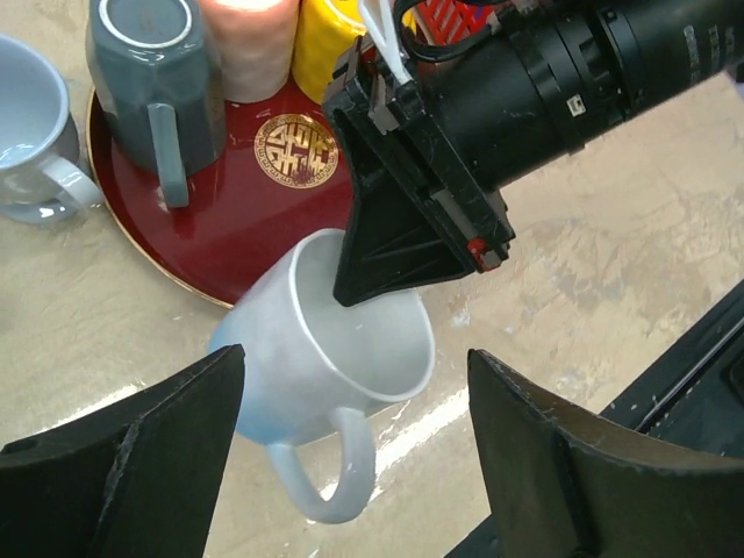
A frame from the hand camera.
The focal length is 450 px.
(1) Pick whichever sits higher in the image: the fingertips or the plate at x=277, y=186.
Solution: the plate at x=277, y=186
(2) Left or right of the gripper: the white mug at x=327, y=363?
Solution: left
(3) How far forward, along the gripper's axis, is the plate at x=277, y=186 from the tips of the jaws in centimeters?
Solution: 22.4
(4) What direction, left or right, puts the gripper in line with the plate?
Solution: left
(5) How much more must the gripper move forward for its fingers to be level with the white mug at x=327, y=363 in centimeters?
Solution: 1.5
